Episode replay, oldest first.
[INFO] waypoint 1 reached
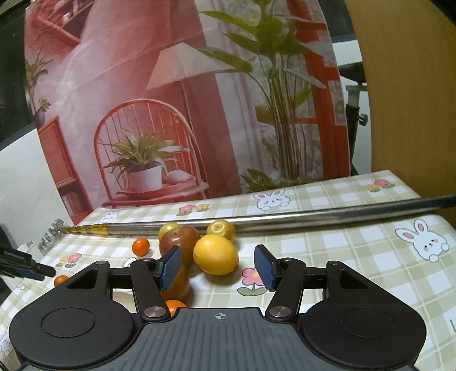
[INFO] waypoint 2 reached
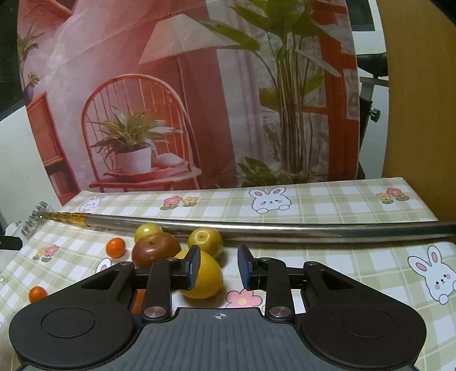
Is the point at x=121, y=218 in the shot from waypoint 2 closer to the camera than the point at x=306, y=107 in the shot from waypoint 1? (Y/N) Y
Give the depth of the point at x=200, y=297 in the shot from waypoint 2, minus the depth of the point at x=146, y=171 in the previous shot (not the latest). -52.3 centimetres
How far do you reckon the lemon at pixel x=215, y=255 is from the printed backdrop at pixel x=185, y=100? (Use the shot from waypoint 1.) 52.1 centimetres
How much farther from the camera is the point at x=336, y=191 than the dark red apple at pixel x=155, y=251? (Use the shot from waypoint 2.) 12.7 centimetres
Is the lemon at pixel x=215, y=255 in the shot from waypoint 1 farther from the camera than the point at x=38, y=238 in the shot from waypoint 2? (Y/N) N
